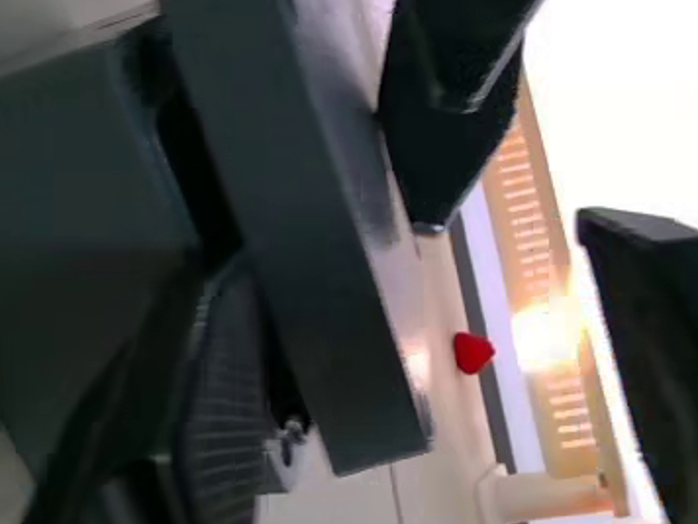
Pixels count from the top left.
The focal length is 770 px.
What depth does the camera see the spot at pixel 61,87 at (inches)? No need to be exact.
Approx. 3 inches.

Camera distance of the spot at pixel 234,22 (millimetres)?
Approx. 85 millimetres.

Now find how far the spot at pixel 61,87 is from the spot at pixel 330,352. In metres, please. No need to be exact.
Approx. 0.05 metres.

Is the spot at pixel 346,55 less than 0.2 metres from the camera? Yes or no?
Yes.

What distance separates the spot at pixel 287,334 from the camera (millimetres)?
Approx. 98 millimetres.

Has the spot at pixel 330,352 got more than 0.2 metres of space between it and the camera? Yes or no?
No.

